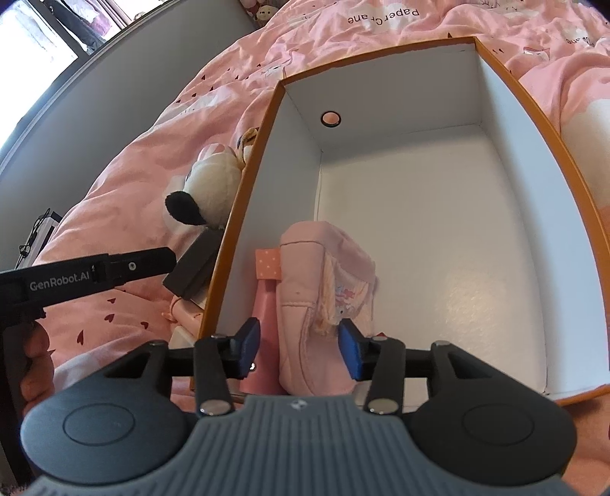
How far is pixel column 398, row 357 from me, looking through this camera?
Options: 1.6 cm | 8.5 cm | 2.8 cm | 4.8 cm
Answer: 8.5 cm
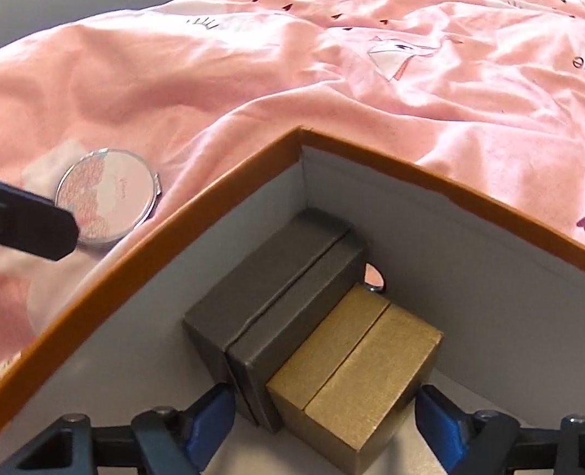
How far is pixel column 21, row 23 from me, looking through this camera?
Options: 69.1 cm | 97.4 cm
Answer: 97.4 cm
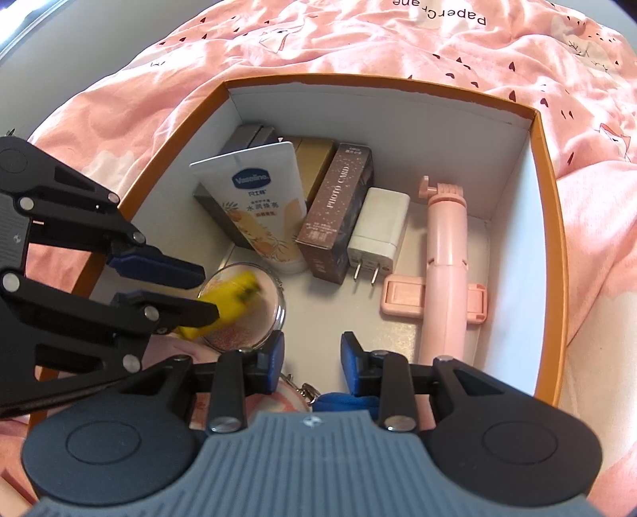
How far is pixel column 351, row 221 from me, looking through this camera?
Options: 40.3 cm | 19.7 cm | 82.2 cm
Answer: 19.7 cm
